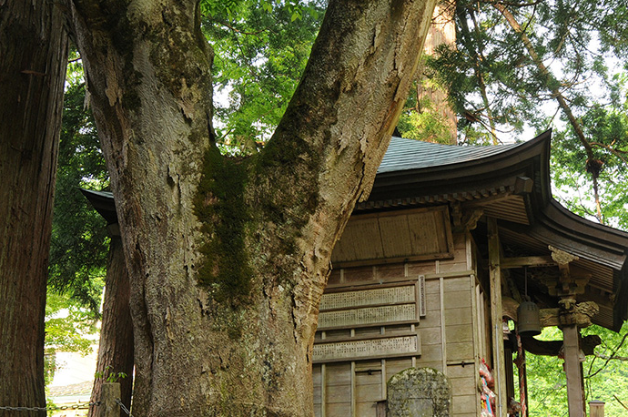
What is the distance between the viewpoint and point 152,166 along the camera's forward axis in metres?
6.31

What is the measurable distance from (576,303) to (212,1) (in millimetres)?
7628

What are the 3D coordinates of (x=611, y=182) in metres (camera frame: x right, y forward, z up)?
(8.24, 19.28, 0.74)

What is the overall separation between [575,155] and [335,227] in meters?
10.8

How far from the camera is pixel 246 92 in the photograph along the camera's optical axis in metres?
15.5

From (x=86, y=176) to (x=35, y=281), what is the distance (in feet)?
20.6

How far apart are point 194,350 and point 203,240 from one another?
0.91 metres

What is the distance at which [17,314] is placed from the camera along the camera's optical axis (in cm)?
680

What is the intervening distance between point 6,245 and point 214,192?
2108 mm

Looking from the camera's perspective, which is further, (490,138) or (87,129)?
(490,138)

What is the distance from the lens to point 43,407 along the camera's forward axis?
253 inches

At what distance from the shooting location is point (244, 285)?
592cm

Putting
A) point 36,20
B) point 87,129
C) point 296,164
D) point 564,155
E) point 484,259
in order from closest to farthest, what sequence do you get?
1. point 296,164
2. point 36,20
3. point 484,259
4. point 87,129
5. point 564,155

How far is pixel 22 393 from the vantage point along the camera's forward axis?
664cm

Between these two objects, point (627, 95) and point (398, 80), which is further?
point (627, 95)

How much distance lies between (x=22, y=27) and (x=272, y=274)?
387 cm

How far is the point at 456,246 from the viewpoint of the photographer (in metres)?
8.87

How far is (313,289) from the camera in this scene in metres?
6.16

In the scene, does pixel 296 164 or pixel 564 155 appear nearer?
pixel 296 164

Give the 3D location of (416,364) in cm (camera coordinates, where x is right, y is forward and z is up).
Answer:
(122, 836, -186)

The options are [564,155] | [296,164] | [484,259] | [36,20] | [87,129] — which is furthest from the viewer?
[564,155]

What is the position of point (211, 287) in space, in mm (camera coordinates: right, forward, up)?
(-823, 5909, -644)

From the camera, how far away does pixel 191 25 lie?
679cm
